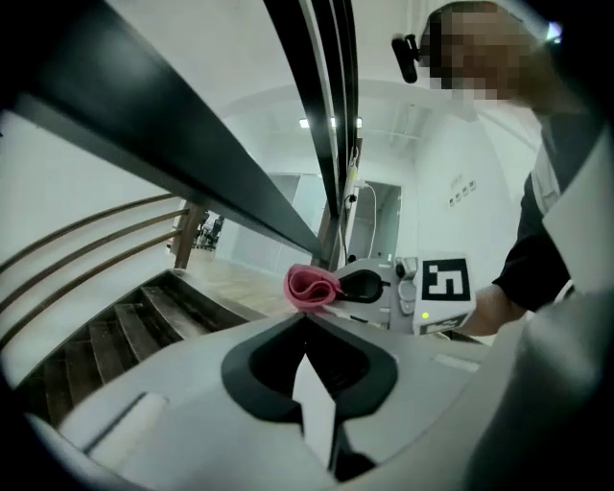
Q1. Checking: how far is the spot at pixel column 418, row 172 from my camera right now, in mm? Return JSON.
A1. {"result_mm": 2046}

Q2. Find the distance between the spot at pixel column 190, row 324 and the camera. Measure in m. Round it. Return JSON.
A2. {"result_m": 0.61}

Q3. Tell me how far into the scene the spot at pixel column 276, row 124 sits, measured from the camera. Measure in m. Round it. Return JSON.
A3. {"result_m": 2.83}

